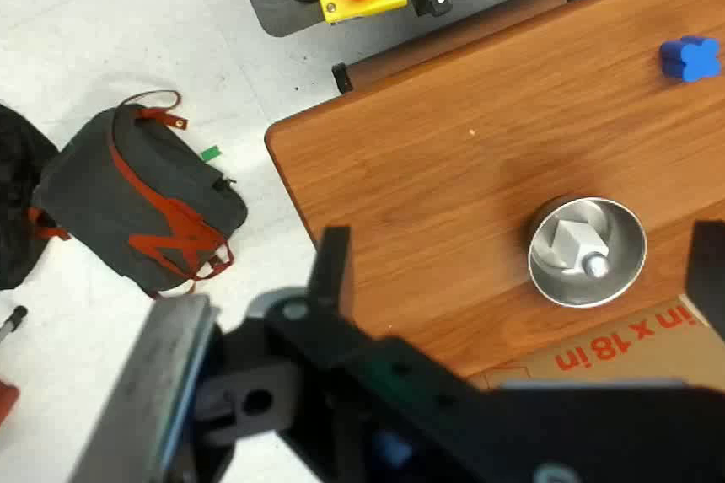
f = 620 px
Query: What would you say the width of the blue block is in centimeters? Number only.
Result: 4.8
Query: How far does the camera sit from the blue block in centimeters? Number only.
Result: 57.2
